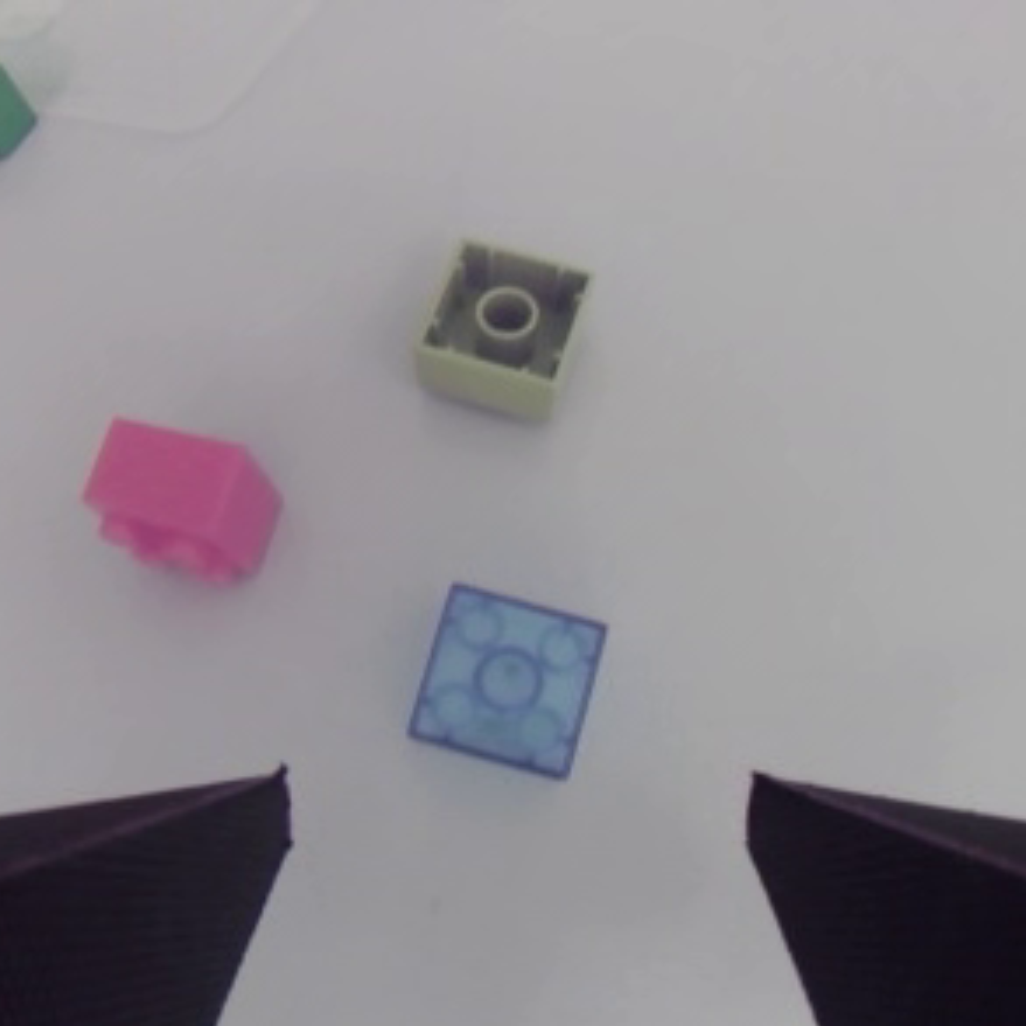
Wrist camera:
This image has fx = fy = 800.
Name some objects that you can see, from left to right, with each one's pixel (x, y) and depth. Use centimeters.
- pink toy brick: [197, 505]; 14.1 cm
- green toy brick: [498, 334]; 16.1 cm
- blue translucent toy brick: [505, 681]; 14.7 cm

